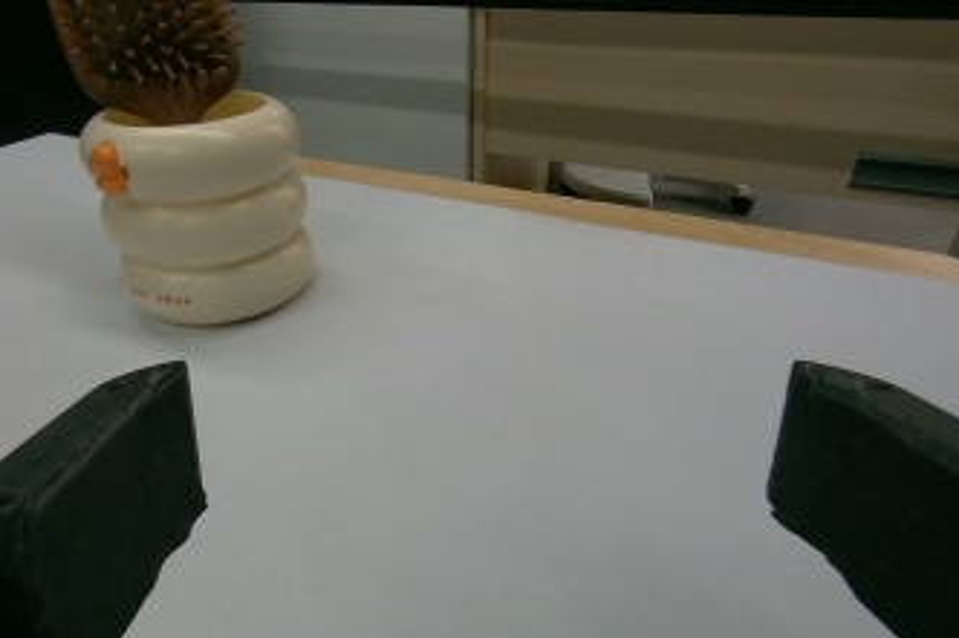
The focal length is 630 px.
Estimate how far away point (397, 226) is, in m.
0.43
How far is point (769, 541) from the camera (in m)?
0.20
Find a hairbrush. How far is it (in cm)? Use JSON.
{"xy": [154, 56], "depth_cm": 29.4}
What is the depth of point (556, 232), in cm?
41.2
